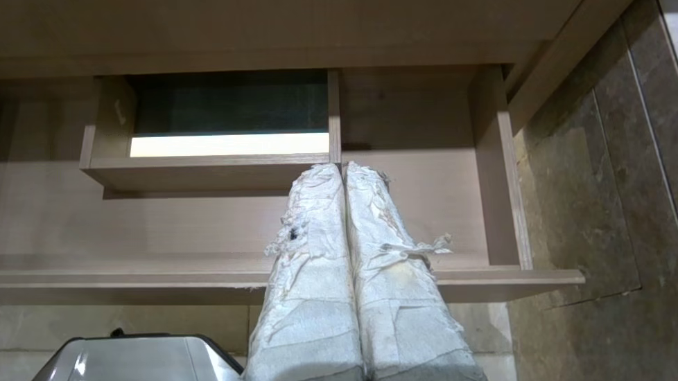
the surface at (412, 95) z-depth	32 in
camera depth of the surface at (633, 17)	22 in
camera distance the surface at (1, 315) minus the surface at (66, 7)	15 in
camera-to-surface at (315, 147) distance	32 in
depth of the surface at (483, 125)	29 in
